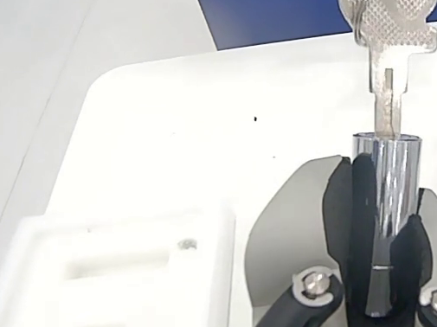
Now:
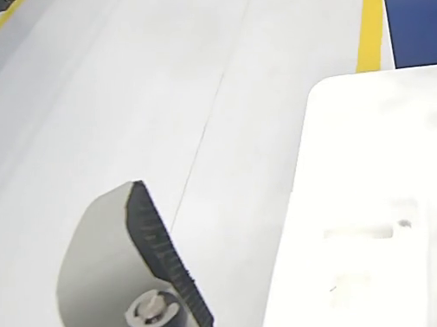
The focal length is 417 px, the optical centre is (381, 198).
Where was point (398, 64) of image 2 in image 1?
[218, 47]
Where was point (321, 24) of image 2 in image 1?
[173, 34]
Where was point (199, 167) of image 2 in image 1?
[16, 206]
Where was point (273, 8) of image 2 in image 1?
[116, 18]
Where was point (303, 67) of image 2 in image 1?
hidden
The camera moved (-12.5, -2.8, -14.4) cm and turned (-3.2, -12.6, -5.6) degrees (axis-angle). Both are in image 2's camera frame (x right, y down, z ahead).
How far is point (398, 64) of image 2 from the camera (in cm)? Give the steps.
Match in image 1: (218, 47)
Lens distortion: small
Corrected for the turn = (218, 47) rotated by (3.2, 12.6, 5.6) degrees = (330, 19)
Shift in x = 330 − 398 = -68 px
Pixels from centre = 330 − 381 = -51 px
Depth = (focal length × move right − pixels from centre × move ahead) / shift = (417 × (-12.5) − (-51) × (-14.4)) / (-68) = (-5212.5 − 734.4) / (-68) = -5946.9 / (-68) = 87.5 cm
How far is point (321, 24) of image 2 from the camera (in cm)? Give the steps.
Match in image 1: (173, 34)
Lens distortion: too large to triangulate
Depth ≈ 193.5 cm
